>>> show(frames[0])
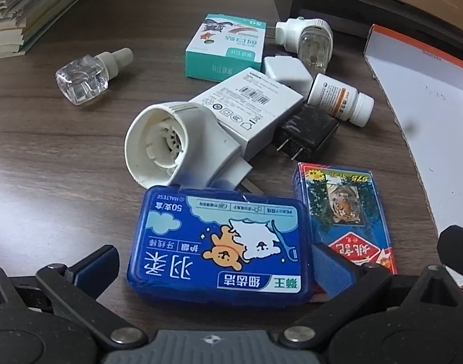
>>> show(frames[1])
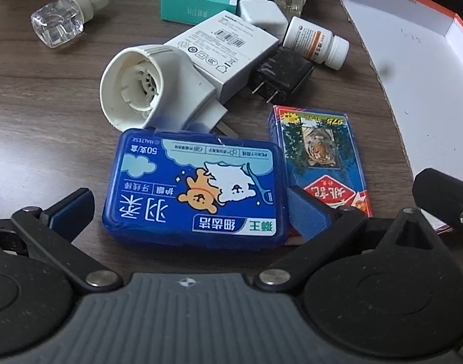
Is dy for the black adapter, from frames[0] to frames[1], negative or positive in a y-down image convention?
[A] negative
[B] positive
A
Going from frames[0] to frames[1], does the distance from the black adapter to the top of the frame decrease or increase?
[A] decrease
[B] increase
A
